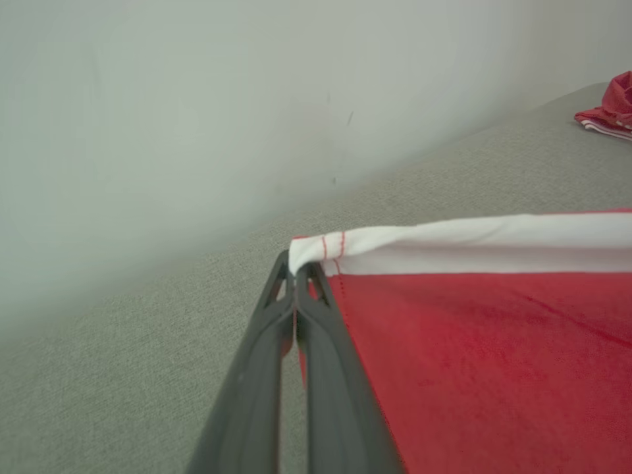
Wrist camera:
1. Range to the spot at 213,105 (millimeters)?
It's 291 mm away.
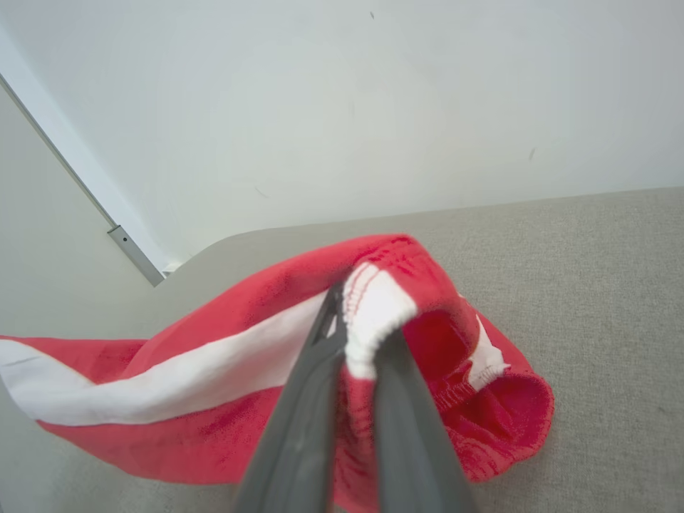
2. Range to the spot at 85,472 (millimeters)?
It's 304 mm away.
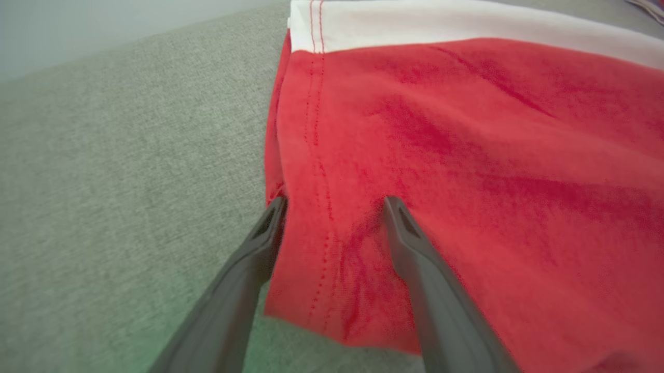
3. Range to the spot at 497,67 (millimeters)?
It's 143 mm away.
